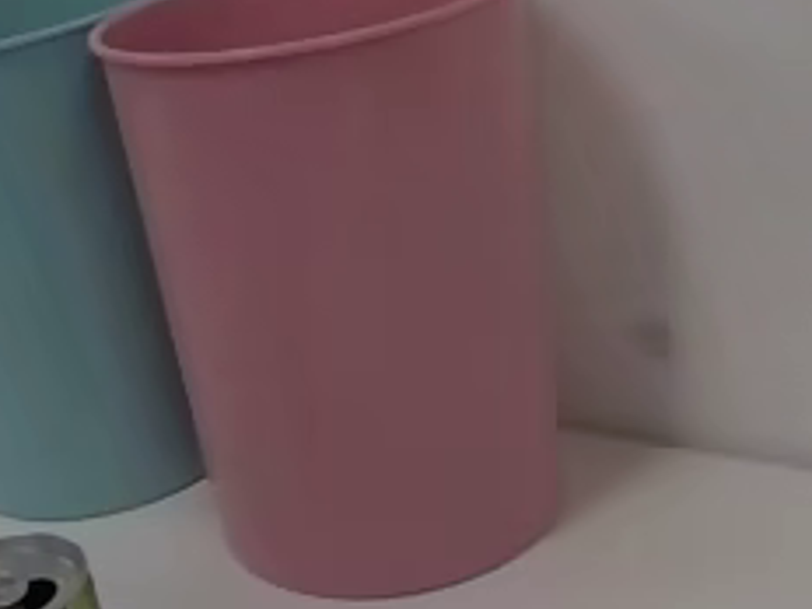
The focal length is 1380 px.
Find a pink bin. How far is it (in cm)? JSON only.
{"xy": [344, 215], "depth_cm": 46.7}
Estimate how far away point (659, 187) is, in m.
0.552
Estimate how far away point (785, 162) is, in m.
0.518
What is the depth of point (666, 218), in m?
0.557
